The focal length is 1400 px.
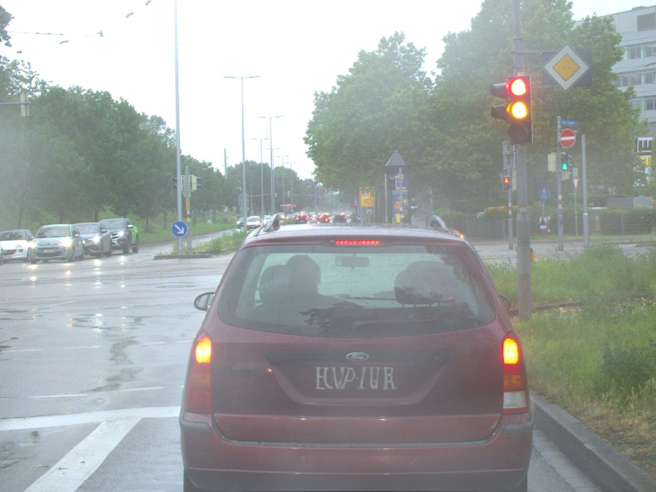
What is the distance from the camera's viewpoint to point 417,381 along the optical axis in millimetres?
6051

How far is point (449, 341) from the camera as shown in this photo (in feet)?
20.0

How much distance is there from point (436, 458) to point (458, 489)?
0.17m

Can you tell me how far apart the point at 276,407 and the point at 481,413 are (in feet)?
2.91

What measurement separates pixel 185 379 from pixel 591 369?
588 cm

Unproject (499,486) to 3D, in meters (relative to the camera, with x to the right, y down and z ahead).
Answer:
(0.74, 1.03, 6.06)

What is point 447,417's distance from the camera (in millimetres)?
6055

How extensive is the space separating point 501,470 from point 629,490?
5.49 feet

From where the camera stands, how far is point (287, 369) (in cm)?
609

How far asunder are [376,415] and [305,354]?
41 cm

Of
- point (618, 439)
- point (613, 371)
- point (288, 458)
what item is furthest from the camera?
point (613, 371)

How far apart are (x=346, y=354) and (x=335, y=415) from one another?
26cm

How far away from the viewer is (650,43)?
716 centimetres

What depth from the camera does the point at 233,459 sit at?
6.06m

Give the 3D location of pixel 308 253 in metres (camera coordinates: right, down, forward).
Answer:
(-0.08, 0.04, 6.28)

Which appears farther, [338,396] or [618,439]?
[618,439]

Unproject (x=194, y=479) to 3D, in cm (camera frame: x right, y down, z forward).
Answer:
(-58, 101, 614)

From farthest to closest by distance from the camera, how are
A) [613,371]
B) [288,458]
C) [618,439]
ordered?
[613,371], [618,439], [288,458]

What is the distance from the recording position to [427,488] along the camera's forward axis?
6.02 meters

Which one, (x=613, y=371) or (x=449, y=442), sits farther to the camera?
(x=613, y=371)

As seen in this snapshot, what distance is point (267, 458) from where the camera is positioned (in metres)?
6.05

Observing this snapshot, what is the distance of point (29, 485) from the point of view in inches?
316
